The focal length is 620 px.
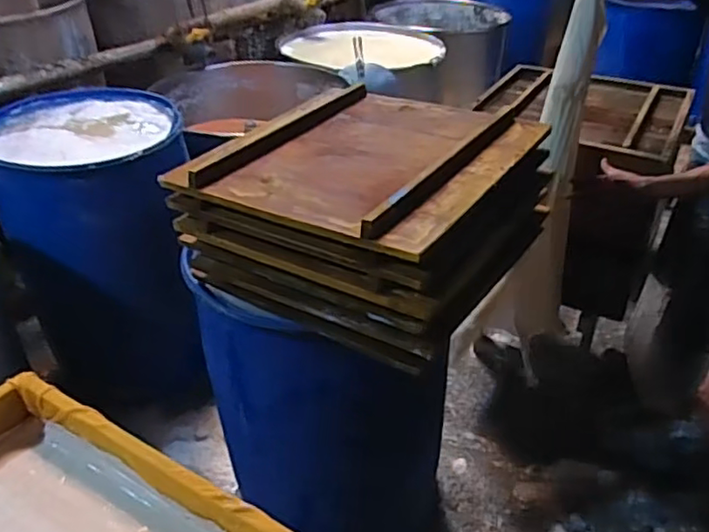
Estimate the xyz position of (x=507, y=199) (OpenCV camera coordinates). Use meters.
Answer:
(0.261, -0.113, 1.048)

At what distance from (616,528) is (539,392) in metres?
0.62

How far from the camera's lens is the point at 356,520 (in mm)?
1567

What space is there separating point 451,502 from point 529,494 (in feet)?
0.80

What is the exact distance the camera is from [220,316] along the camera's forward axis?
1.17m

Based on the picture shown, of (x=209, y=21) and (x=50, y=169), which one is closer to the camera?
(x=50, y=169)

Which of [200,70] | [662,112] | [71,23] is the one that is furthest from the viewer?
[200,70]

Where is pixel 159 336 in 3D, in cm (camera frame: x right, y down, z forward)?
(-67.4, 24.4, 215.3)

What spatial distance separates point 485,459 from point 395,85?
1532 mm

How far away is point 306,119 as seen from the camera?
1263mm

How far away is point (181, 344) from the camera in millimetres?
2169

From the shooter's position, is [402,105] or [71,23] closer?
[402,105]

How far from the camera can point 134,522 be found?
2.146 ft

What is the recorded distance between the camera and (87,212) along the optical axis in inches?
72.22

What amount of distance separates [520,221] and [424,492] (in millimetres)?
867

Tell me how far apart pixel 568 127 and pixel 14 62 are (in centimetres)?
193.4

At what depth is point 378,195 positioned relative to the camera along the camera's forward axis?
38.48 inches

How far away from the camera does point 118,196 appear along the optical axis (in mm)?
1833

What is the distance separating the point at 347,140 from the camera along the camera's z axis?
113.8cm

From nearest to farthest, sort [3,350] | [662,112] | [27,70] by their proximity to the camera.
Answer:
[3,350] < [662,112] < [27,70]

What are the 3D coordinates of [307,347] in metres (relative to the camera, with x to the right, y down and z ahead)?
(-0.092, 0.162, 1.220)

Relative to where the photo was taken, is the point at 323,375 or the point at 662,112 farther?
the point at 662,112

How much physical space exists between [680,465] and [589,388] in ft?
1.40
